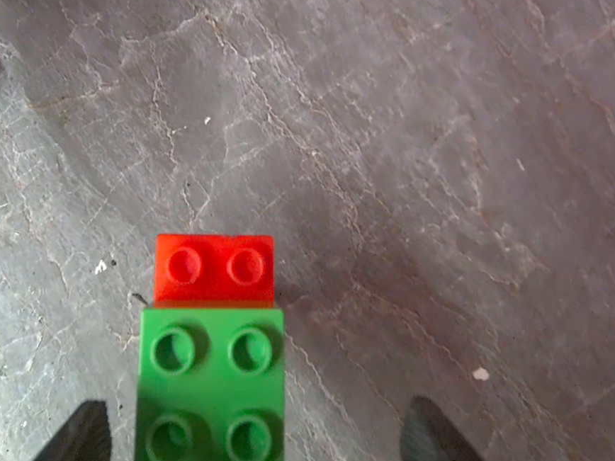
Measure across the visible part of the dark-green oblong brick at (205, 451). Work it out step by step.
True size: about 3.0 cm
Edges: (135, 451), (283, 452)
Size in the image = sqrt((283 - 135)^2 + (452 - 451)^2) = 148 px
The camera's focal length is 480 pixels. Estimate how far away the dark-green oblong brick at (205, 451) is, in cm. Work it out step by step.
Distance = focal length * true size / size in the image = 480 * 3.0 / 148 = 9.7 cm
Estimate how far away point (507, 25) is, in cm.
25.9
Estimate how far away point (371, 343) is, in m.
0.222
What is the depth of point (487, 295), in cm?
23.2
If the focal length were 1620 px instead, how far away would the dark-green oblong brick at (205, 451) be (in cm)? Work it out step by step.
Distance = focal length * true size / size in the image = 1620 * 3.0 / 148 = 32.8 cm
